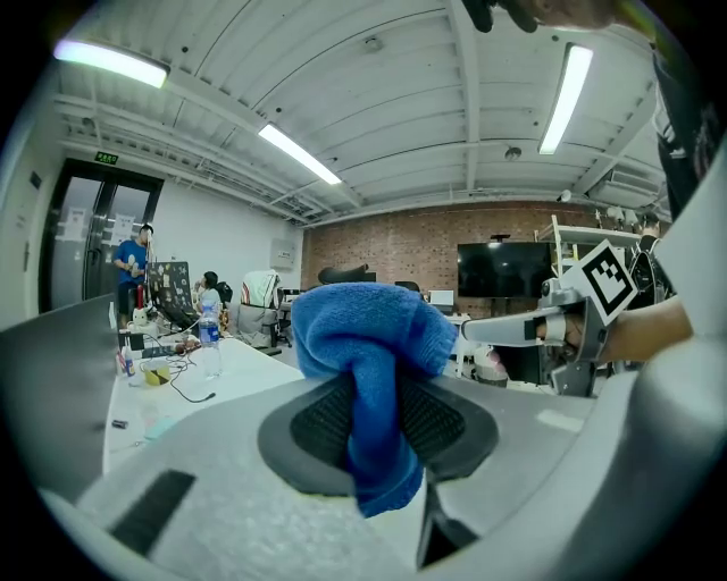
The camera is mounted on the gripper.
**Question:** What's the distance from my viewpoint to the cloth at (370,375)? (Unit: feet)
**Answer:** 0.3

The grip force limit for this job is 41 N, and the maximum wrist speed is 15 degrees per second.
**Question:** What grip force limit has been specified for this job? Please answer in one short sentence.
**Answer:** The specified grip force limit is 41 N.

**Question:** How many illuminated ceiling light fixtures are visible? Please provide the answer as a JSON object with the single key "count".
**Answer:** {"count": 3}

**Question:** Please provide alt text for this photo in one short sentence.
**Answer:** A gripper holds a blue cloth in an office with a brick wall in the background.

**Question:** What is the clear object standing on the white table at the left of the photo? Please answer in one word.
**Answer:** Bottle

